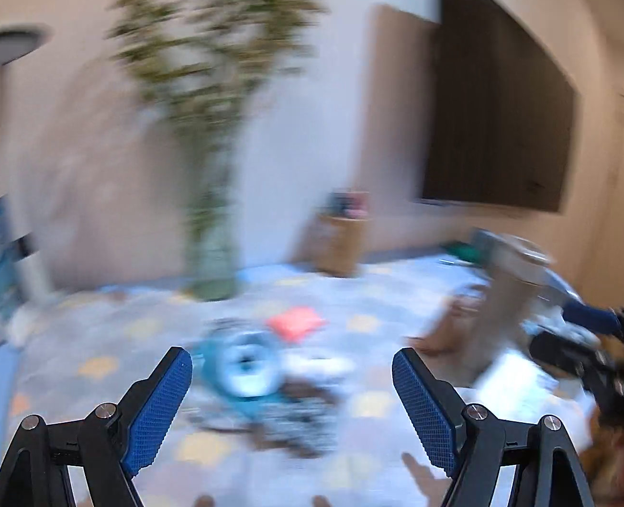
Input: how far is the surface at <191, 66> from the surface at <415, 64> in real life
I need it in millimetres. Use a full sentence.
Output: The surface at <415, 64> and the surface at <191, 66> sit about 452mm from each other.
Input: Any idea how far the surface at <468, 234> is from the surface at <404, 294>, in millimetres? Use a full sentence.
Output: The estimated distance from the surface at <404, 294> to the surface at <468, 234> is 457mm.
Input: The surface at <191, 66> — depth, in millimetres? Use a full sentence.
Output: Looking through the camera, the surface at <191, 66> is about 292mm away.
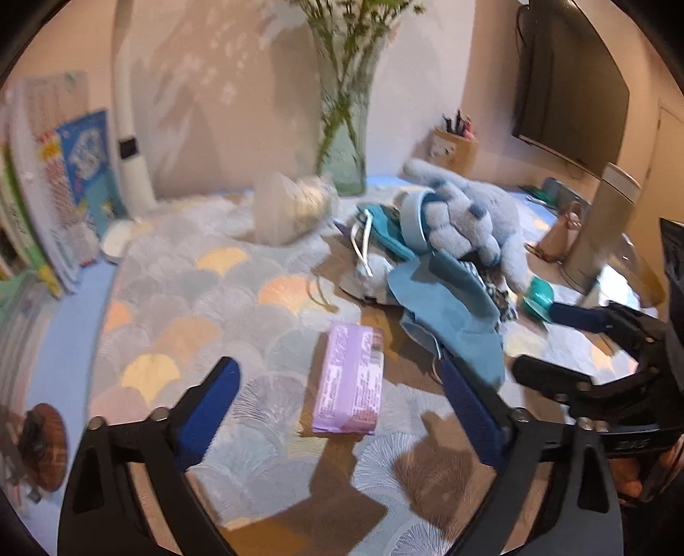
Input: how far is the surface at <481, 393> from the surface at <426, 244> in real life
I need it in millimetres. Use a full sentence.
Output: The surface at <426, 244> and the surface at <481, 393> sit about 148mm from each other.
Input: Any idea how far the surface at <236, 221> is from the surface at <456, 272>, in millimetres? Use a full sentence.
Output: The estimated distance from the surface at <456, 272> to the surface at <236, 221> is 269mm.
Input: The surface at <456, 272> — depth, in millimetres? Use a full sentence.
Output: Looking through the camera, the surface at <456, 272> is about 185mm away.
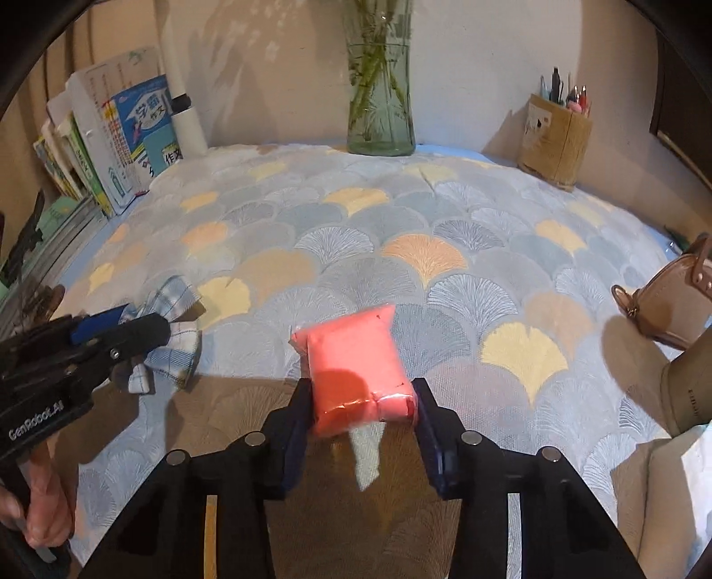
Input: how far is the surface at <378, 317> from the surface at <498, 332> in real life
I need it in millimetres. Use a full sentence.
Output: The surface at <498, 332> and the surface at <378, 317> sit about 71mm from each other.
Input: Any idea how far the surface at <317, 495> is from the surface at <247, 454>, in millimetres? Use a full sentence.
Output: The estimated distance from the surface at <247, 454> to the surface at <317, 495> is 49mm.
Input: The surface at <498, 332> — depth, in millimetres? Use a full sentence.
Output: Looking through the camera, the surface at <498, 332> is about 141mm away.
